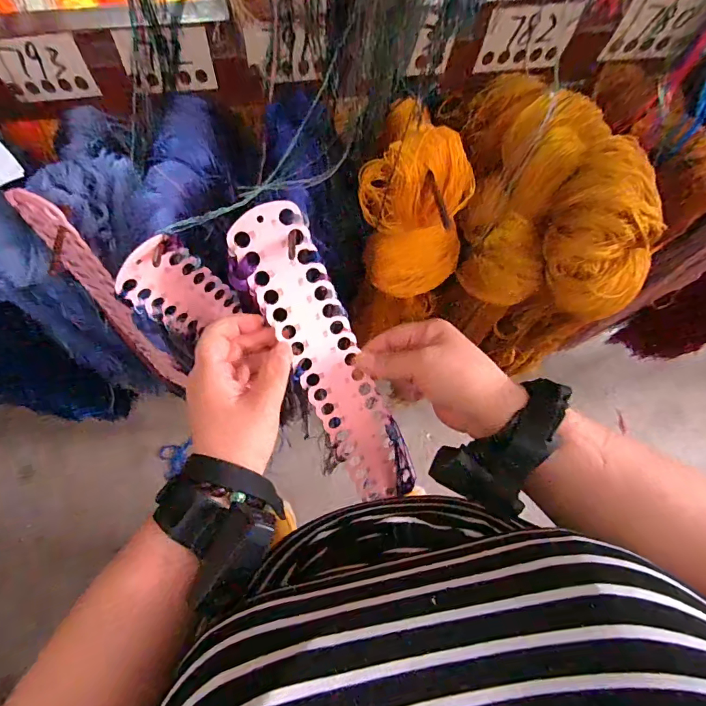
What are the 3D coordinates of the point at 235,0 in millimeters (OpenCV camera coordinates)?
(-94, -277, 337)

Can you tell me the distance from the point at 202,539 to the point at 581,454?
0.27m

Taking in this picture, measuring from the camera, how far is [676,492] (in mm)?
305

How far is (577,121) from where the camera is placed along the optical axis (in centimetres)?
36.3

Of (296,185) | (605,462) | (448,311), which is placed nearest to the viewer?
(605,462)

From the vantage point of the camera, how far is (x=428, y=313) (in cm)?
51.4

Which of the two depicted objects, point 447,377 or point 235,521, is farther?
point 447,377

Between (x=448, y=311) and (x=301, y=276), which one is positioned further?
(x=448, y=311)

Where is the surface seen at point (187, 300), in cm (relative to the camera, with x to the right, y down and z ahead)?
(-14.4, -4.4, 35.6)

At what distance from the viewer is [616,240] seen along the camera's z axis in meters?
0.32

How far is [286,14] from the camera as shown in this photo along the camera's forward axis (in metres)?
0.35

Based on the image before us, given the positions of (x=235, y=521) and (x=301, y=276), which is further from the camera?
(x=301, y=276)

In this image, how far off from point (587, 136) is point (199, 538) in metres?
0.42

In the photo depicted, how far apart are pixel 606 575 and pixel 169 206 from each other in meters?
0.38

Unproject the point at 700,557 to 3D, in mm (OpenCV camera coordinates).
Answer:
(225, 135, 297)

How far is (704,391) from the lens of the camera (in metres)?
1.58

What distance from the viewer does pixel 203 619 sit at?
0.819ft

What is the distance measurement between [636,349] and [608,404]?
1.09 meters

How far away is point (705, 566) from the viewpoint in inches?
11.57

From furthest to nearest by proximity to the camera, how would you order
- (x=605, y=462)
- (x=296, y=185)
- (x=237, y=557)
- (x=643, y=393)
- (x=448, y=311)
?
1. (x=643, y=393)
2. (x=448, y=311)
3. (x=296, y=185)
4. (x=605, y=462)
5. (x=237, y=557)

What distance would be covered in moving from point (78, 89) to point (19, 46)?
0.150 feet

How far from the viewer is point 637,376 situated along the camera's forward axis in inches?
65.84

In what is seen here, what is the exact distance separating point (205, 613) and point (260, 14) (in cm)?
44.3
